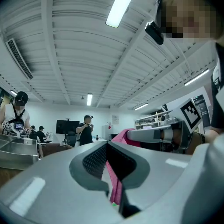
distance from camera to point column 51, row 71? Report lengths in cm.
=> 171.8cm
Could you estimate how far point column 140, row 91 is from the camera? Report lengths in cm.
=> 359.8cm
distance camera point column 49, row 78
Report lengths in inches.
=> 77.2in
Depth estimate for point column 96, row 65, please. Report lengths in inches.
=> 78.5in
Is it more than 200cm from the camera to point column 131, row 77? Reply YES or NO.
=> YES
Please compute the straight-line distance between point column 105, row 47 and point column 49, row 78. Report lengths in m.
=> 2.697m
